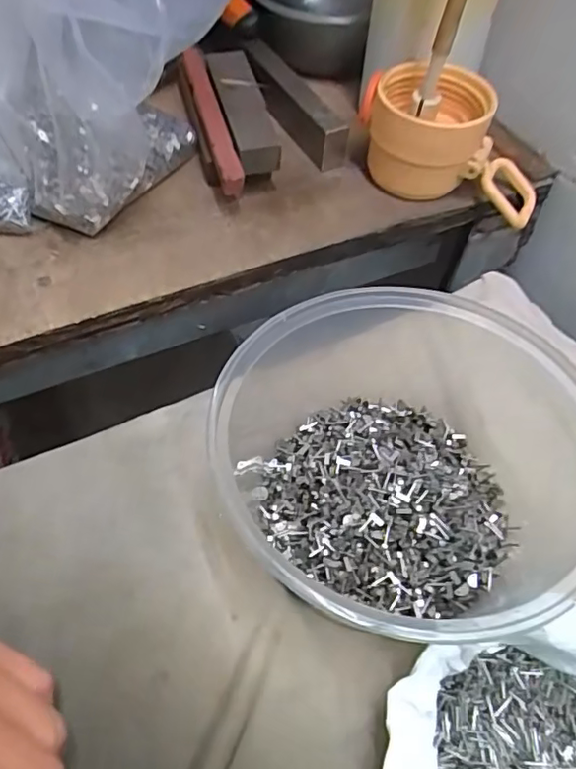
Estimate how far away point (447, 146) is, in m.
0.30
